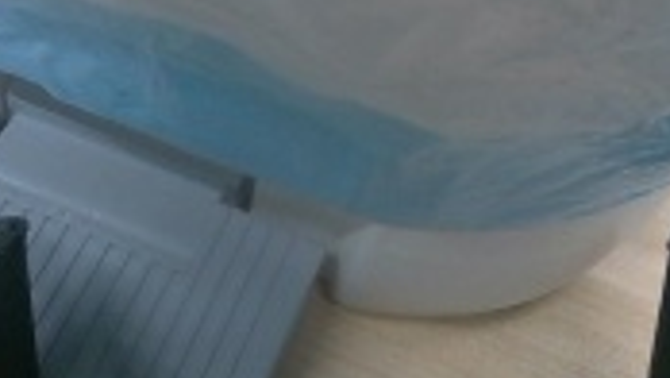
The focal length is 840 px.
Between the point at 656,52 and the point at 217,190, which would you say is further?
the point at 217,190

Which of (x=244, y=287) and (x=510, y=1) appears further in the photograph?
(x=244, y=287)

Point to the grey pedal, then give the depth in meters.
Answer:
(75, 306), 0.093 meters

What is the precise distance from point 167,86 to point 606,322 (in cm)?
9.2

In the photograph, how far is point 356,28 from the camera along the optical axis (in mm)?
64

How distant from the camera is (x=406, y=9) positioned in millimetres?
61

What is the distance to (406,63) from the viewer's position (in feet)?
0.222

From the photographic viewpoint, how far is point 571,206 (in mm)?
99

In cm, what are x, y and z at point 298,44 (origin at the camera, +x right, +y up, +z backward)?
(-0.3, 1.1, -6.3)

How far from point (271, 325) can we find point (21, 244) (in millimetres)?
29

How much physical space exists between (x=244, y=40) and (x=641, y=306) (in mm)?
106

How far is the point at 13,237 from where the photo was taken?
0.083 metres

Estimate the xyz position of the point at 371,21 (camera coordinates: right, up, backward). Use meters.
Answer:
(0.003, 0.012, -0.063)

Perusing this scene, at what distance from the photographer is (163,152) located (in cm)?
10.0

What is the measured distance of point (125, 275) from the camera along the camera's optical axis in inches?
3.74

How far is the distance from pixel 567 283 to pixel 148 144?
7.1 cm

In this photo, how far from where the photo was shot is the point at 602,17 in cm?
6.2
